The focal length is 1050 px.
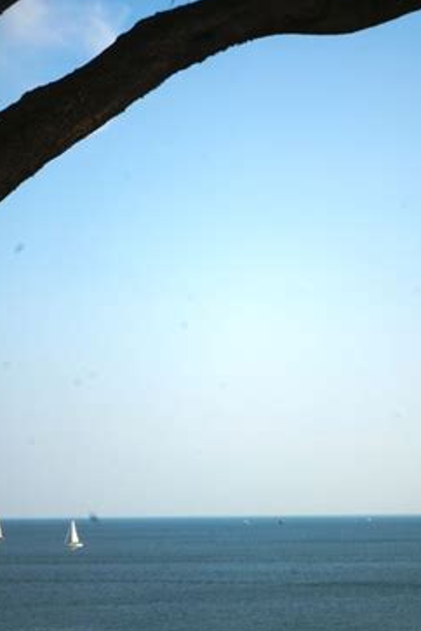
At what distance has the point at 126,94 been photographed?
750 centimetres

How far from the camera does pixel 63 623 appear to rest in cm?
7868

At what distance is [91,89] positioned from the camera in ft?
24.1

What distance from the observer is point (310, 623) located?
252ft

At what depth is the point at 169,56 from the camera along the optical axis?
7.51 m

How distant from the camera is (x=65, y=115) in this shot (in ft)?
24.0

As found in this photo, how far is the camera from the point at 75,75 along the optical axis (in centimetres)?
742

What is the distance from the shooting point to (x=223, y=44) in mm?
7607

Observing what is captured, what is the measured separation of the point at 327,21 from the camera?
775cm
